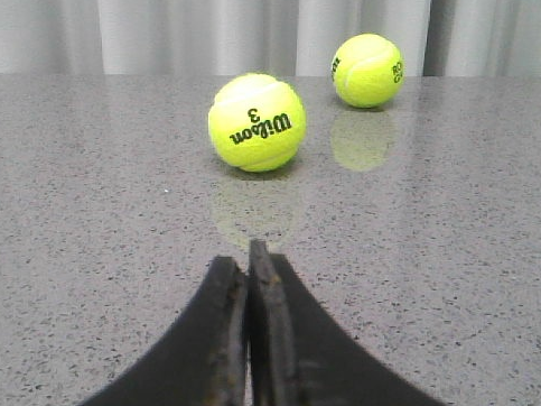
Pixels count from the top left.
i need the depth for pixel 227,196 Pixel 227,196 sits about 35.7 centimetres away.
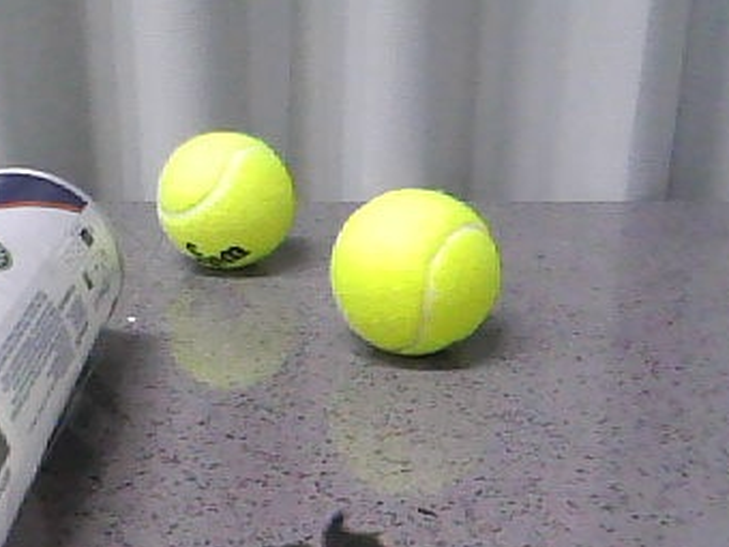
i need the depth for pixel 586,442 Pixel 586,442 sits about 35.8 centimetres away.
